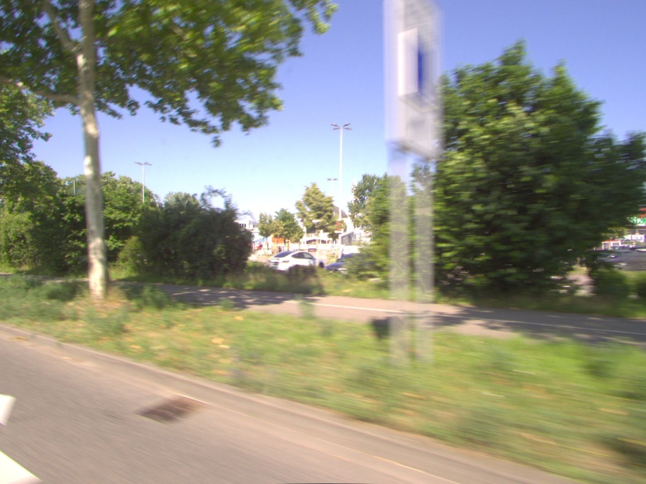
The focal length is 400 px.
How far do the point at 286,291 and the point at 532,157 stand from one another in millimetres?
8430

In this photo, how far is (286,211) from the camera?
7125cm

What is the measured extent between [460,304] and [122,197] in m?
21.7

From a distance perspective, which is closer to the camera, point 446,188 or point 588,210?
point 588,210

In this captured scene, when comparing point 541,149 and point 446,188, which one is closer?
point 541,149

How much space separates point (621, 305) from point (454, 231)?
156 inches

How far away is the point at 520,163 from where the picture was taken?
968cm

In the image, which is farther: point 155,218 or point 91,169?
point 155,218

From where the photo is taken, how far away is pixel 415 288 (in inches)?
483

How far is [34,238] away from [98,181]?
2314 centimetres

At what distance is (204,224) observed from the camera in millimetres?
17708

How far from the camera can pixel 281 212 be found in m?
71.6

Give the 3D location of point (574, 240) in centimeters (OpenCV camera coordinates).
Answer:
(650, -3, 1022)

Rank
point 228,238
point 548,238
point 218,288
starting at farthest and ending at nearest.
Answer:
point 228,238
point 218,288
point 548,238

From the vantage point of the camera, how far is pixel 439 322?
25.7ft

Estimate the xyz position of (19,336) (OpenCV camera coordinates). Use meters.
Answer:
(-5.22, 1.57, 6.80)

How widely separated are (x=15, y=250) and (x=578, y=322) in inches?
1393

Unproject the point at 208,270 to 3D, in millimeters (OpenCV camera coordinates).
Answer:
(-4955, 1204, 17069)

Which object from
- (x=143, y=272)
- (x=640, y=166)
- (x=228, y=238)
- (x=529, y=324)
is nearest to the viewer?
(x=529, y=324)

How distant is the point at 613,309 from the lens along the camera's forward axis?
29.4 ft

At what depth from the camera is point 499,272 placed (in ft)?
33.4

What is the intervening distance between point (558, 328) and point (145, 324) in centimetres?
764

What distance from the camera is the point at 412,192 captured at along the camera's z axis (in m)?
13.1
